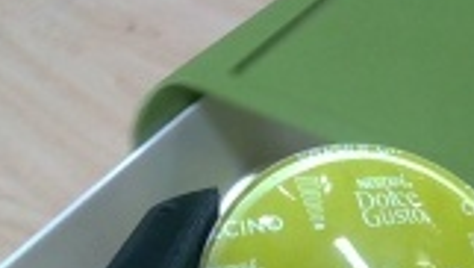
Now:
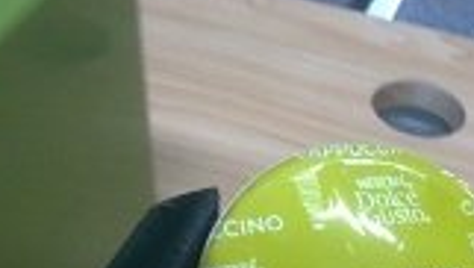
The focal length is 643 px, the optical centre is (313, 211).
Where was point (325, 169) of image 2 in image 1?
moved
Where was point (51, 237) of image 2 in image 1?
out of view
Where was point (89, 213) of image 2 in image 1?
out of view
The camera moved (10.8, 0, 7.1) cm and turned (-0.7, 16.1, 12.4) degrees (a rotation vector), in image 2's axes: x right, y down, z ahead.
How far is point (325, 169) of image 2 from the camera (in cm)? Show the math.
In image 1: it moved, so can't triangulate
Estimated depth: about 8.6 cm
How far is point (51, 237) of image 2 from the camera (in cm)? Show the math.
In image 1: out of view, so can't triangulate
Estimated depth: about 15.9 cm
